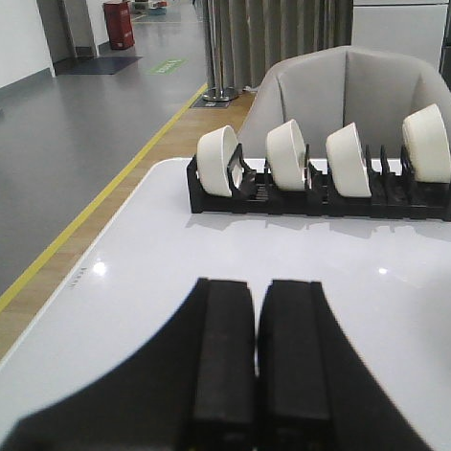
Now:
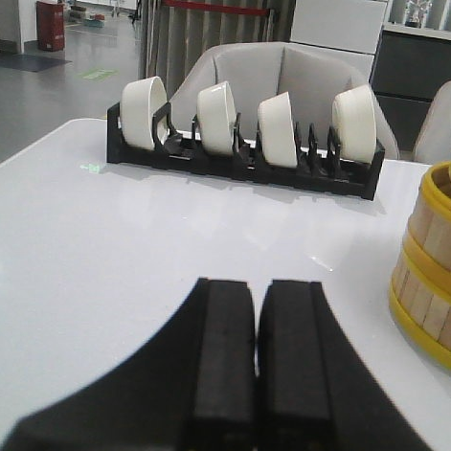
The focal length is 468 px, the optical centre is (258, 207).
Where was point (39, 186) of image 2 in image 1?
[138, 250]
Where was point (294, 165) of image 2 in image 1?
[368, 195]
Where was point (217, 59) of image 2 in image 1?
[281, 78]
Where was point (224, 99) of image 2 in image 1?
[291, 139]
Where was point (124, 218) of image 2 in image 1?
hidden
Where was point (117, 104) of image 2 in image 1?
[193, 158]
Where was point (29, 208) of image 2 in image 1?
[132, 278]
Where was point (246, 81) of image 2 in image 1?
[312, 94]
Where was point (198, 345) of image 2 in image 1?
on the gripper
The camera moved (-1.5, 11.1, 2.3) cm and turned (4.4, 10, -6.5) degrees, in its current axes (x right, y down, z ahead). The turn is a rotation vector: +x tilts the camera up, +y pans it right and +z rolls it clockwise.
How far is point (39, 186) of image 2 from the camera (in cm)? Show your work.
Same point in image 1: (138, 250)
Lens distortion: small
With the camera's turn undone = (138, 250) rotated by (-4.4, -10, 6.5) degrees = (38, 271)
Parallax in y = 271 − 186 = 85 px
Pixels from centre = 271 − 207 = 64 px
Depth = (focal length × move down − pixels from centre × move ahead) ÷ parallax = (468 × 11.1 − 64 × 2.3) ÷ 85 = (5194.8 − 147.2) ÷ 85 = 5047.6 ÷ 85 = 59.4 cm
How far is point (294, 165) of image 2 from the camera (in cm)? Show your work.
Same point in image 1: (368, 195)
Lens distortion: small
With the camera's turn undone = (368, 195) rotated by (-4.4, -10, 6.5) degrees = (283, 239)
Parallax in y = 239 − 165 = 74 px
Pixels from centre = 239 − 207 = 32 px
Depth = (focal length × move down − pixels from centre × move ahead) ÷ parallax = (468 × 11.1 − 32 × 2.3) ÷ 74 = (5194.8 − 73.6) ÷ 74 = 5121.2 ÷ 74 = 69.2 cm
